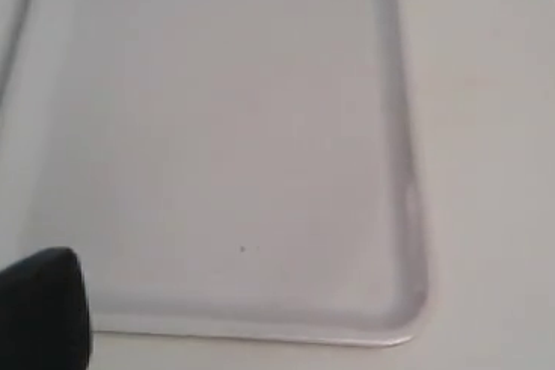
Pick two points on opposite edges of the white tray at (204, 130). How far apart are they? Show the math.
Actual size: about 19.7 cm
Opposite edges: (8, 82), (414, 179)
Size in the image = sqrt((414 - 8)^2 + (179 - 82)^2) = 417 px
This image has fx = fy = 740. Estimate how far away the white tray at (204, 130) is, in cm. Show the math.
Depth = focal length * actual size / size in the image = 740 * 19.7 / 417 = 35.0 cm
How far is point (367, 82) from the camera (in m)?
0.417
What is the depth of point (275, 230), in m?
0.344
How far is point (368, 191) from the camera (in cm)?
37.4
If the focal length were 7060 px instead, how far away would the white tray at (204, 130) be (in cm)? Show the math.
Depth = focal length * actual size / size in the image = 7060 * 19.7 / 417 = 333.5 cm
